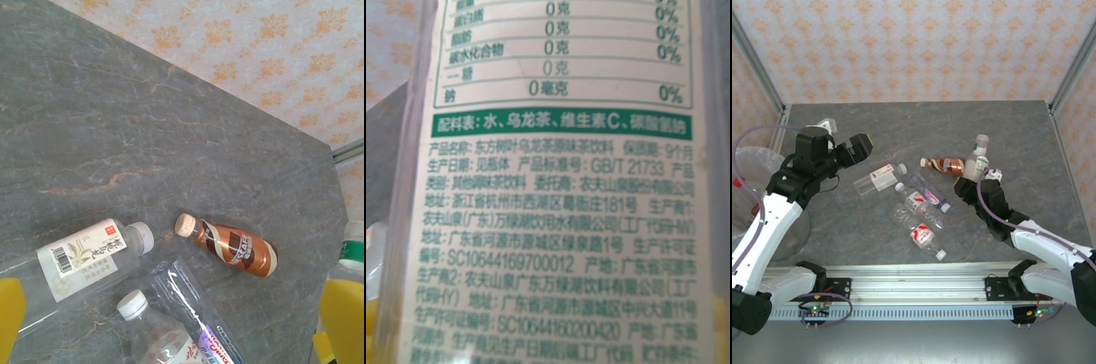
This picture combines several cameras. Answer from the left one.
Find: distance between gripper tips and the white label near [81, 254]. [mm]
Looks like 234 mm.
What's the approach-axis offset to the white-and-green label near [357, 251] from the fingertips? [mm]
Close to 244 mm.
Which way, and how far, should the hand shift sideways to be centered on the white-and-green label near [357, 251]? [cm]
Best guess: 24.4 cm to the right.
